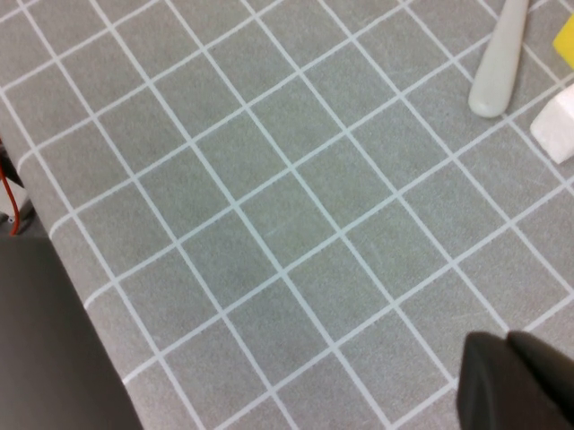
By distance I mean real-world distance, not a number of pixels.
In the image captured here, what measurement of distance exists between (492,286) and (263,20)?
0.208m

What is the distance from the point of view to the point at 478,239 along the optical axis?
29.6 cm

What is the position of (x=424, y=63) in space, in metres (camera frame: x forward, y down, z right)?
(0.325, -0.098, 0.083)

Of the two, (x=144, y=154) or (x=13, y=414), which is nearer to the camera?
(x=144, y=154)

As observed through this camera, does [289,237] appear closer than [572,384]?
No

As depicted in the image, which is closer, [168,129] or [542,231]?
[542,231]

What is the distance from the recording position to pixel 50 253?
76.5 centimetres

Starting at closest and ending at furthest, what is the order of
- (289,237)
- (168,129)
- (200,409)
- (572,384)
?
(572,384) → (200,409) → (289,237) → (168,129)

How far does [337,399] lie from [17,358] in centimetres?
42.8

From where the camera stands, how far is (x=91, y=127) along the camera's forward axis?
32.6 cm

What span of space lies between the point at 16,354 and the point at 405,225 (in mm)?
466

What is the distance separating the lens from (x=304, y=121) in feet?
1.049

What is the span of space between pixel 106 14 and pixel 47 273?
0.473 meters

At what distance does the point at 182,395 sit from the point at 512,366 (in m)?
0.216

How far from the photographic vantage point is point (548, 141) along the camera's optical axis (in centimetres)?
29.9

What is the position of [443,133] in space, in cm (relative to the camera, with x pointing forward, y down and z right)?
(31.3, -5.4, 9.1)

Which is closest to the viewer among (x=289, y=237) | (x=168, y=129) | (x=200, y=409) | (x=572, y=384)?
(x=572, y=384)

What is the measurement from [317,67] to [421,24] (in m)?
0.069

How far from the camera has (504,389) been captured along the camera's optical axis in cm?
9.1

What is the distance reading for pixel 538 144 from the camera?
0.308m

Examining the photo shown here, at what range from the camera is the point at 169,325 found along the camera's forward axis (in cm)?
29.2

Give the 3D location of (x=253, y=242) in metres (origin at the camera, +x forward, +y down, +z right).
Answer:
(0.302, 0.008, -0.018)

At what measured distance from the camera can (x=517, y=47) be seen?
0.315 metres
